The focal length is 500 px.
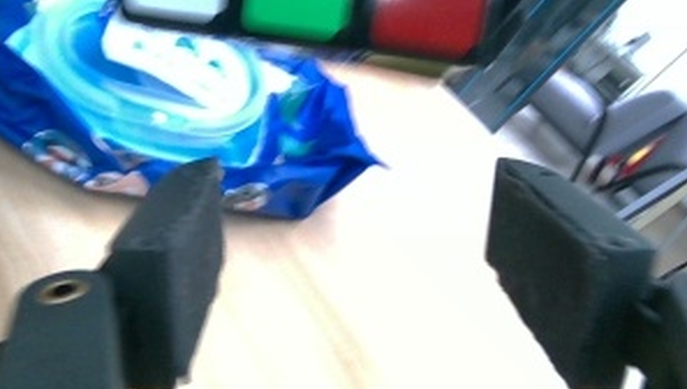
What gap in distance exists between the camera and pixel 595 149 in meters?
3.260

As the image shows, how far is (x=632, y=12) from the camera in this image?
3561 mm

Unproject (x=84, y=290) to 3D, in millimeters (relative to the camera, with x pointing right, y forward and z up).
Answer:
(-34, 65, -13)

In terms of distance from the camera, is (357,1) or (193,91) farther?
(193,91)

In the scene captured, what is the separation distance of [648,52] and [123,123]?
4129 millimetres

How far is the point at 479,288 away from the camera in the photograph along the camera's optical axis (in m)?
0.296

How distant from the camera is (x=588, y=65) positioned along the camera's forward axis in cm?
372.6

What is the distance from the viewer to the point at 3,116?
0.515 ft

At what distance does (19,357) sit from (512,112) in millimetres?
2076

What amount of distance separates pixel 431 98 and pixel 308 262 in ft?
1.042

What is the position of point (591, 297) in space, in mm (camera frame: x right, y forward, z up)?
(35, 74, -15)

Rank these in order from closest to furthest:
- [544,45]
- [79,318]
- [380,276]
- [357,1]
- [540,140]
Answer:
[79,318], [357,1], [380,276], [544,45], [540,140]

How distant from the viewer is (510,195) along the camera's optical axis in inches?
3.69

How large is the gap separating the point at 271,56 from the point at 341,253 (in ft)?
0.381

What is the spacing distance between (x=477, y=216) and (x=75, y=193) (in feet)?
0.887

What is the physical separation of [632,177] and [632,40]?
3.350 feet

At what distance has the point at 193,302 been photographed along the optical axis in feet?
0.263

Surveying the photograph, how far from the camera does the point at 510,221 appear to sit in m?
0.094

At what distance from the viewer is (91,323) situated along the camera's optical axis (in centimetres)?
6.0

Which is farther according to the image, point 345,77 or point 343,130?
point 345,77

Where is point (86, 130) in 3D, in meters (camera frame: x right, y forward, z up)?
(-0.086, 0.161, 0.021)

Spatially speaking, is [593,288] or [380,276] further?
[380,276]

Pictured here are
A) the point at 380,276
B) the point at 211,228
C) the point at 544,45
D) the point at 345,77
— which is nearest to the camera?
the point at 211,228
